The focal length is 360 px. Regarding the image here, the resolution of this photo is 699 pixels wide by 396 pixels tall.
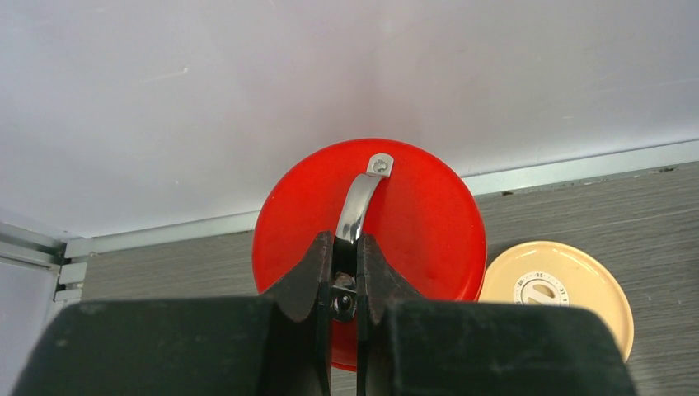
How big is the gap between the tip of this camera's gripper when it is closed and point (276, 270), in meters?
0.03

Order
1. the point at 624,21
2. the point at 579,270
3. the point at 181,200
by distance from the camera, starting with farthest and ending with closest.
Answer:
the point at 181,200, the point at 579,270, the point at 624,21

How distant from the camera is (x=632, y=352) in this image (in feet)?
0.90

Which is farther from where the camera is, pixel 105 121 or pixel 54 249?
pixel 54 249

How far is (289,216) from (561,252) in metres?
0.25

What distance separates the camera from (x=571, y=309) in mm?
34

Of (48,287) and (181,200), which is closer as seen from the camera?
(181,200)

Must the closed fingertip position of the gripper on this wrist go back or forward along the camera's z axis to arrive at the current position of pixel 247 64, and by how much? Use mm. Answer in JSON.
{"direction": "forward", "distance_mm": 56}

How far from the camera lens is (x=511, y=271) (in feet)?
0.98

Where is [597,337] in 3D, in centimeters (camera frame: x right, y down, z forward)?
(2.3, 1.3, 3.3)

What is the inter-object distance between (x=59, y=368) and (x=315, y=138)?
254mm

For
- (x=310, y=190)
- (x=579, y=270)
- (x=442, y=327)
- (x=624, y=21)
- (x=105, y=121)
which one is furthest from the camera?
(x=579, y=270)

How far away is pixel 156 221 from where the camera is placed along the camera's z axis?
380mm

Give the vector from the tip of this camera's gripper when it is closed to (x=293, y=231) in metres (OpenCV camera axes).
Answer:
(-0.022, -0.004, 0.009)

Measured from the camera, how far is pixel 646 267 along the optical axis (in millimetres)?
296

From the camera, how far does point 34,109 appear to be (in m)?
0.22

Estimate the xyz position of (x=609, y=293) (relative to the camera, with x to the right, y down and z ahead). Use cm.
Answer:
(20.9, 7.5, 28.4)

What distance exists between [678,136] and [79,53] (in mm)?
474

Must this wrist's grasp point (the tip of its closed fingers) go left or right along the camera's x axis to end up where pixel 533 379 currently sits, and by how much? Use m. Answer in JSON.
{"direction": "right", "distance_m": 0.018}

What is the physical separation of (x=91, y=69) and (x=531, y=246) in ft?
1.10

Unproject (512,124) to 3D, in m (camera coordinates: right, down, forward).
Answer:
(0.132, -0.062, 0.287)

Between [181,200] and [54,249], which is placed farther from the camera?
[54,249]

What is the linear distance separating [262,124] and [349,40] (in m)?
0.09

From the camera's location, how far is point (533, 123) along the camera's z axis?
0.29 m

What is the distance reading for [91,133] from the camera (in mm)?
245

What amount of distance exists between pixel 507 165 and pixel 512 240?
7.5 cm

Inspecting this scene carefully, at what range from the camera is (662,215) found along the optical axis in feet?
1.02
